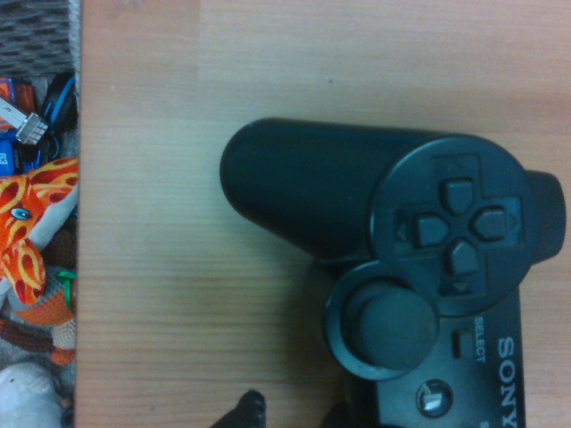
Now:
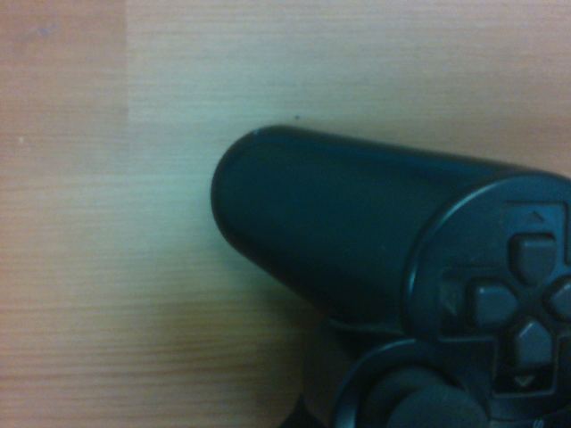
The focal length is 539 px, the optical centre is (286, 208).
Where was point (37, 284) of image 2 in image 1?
[119, 203]
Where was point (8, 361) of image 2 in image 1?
[92, 263]
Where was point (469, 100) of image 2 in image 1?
[463, 75]
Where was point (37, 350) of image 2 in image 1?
[116, 255]
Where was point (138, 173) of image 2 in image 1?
[203, 119]
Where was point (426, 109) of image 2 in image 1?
[429, 80]
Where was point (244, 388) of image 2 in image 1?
[278, 293]
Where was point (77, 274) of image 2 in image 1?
[151, 196]
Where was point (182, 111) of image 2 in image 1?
[240, 72]
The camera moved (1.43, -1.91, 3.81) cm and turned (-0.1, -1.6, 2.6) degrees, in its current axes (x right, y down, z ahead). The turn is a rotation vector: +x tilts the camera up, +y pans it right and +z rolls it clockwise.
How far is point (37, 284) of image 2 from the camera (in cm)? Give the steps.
Match in image 1: (119, 203)
Lens distortion: small
Without the rotation = (119, 203) rotated by (0.1, 1.6, -2.6) degrees = (135, 209)
Parallax in x = 135 − 37 = 98 px
Pixels from centre = 135 − 286 = -151 px
Depth = (focal length × move right − pixels from centre × move ahead) ÷ parallax = (539 × 1.43 − (-151) × 3.81) ÷ 98 = (770.77 − (-575.31)) ÷ 98 = 1346.08 ÷ 98 = 13.7 cm
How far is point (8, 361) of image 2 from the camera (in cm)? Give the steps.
Match in image 1: (92, 263)
Lens distortion: small
Without the rotation = (92, 263) rotated by (0.1, 1.6, -2.6) degrees = (112, 270)
Parallax in x = 112 − 8 = 104 px
Pixels from centre = 112 − 286 = -174 px
Depth = (focal length × move right − pixels from centre × move ahead) ÷ parallax = (539 × 1.43 − (-174) × 3.81) ÷ 104 = (770.77 − (-662.94)) ÷ 104 = 1433.71 ÷ 104 = 13.8 cm
